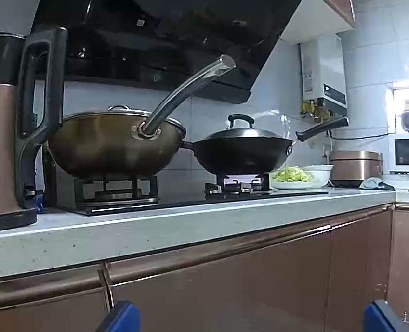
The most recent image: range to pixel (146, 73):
37.7 inches
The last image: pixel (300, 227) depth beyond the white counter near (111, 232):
9.9 inches
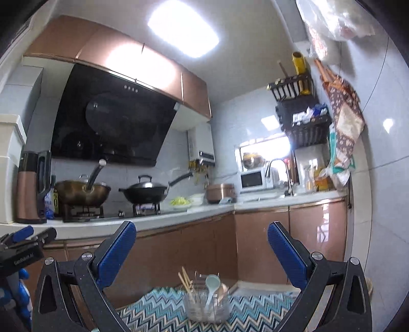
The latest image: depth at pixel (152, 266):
23.4 inches
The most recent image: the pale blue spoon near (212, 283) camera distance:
15.9 inches
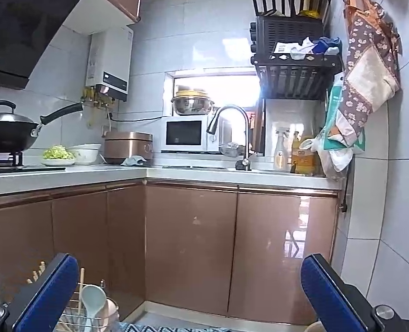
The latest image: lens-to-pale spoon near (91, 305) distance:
15.9 inches
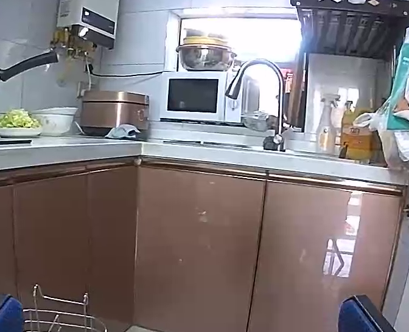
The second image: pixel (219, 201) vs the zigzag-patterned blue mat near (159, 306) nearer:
the zigzag-patterned blue mat near (159, 306)
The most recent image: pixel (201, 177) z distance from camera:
48.9 inches
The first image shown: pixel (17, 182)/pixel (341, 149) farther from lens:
pixel (341, 149)
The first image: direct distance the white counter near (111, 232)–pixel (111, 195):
12.3 inches
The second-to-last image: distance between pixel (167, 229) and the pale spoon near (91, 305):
33.0 inches
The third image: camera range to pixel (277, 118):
64.7 inches
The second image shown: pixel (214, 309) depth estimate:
13.5 inches
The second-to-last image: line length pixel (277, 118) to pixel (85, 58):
51.4 inches
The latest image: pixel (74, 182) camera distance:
37.5 inches
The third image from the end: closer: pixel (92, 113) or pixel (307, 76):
pixel (92, 113)
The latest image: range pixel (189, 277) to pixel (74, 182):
22.1 inches
